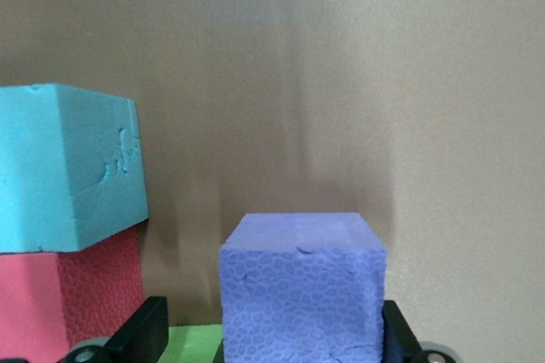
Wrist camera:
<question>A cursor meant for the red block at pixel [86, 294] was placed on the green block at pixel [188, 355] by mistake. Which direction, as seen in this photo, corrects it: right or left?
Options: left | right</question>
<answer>left</answer>
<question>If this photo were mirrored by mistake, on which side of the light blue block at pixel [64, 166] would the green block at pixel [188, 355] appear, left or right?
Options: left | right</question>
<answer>left</answer>
